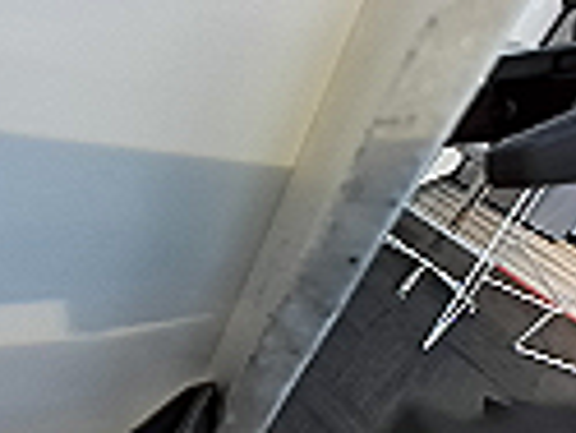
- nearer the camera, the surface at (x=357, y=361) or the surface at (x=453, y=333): The surface at (x=357, y=361)
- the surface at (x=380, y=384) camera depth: 1.47 m
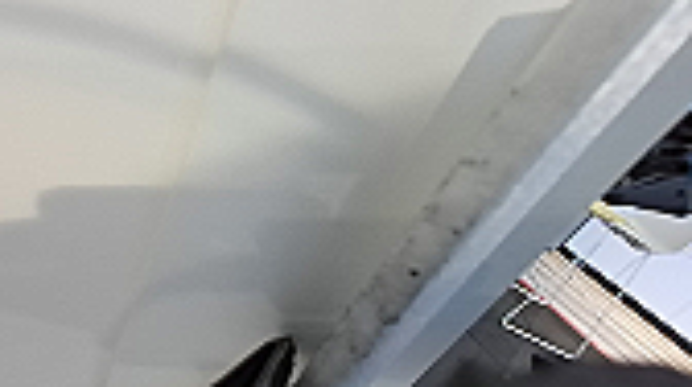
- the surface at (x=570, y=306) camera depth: 2.53 m
